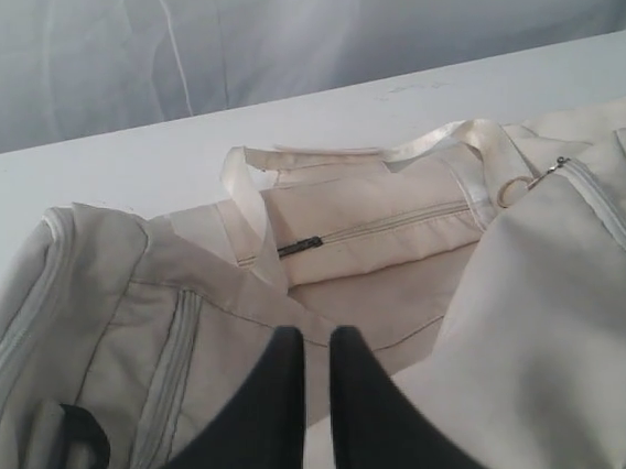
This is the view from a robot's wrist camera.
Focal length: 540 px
How far back from the lens is the inner zip pocket at pixel <376, 228>, in centimetres? 45.4
What's the as-the-crow-flies distance from the point at <591, 442> to the inner zip pocket at pixel <376, 228>, in centimetres? 25.8
Tell me how far into the scene the point at <61, 20> sits, measured from the camera. In centimetres, please. 55.7
From the camera, how far is the point at <310, 218>, in centimetres? 45.3
Taking 20 centimeters as the threshold, is the point at <321, 186> beyond it from the camera? (Y/N) Y
In terms of depth, which comes first from the camera: the point at <591, 442> or the point at <347, 194>? point at <591, 442>
How far from the camera would you say the point at <427, 222> is, in centimetres? 46.0
